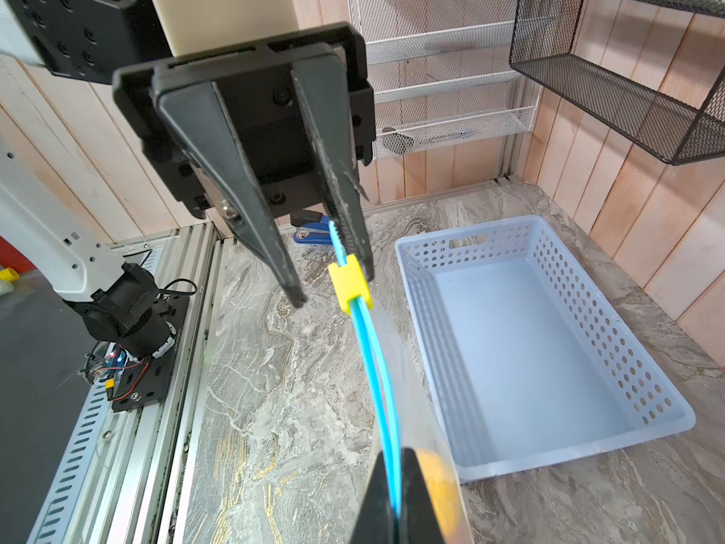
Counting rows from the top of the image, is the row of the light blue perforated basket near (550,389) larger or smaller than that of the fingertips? smaller
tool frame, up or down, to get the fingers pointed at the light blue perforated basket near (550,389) down
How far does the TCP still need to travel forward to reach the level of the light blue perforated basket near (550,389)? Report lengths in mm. 271
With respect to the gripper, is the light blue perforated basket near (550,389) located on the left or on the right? right
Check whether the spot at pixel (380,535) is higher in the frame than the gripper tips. no
